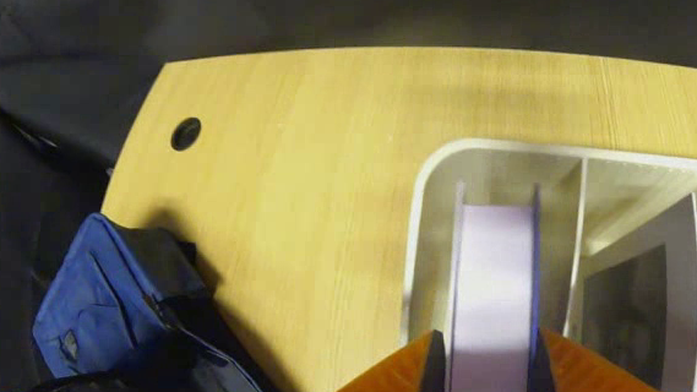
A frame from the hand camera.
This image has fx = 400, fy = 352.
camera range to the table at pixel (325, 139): 42.8 centimetres
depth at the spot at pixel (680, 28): 25.2 centimetres
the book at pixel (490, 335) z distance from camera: 13.1 centimetres
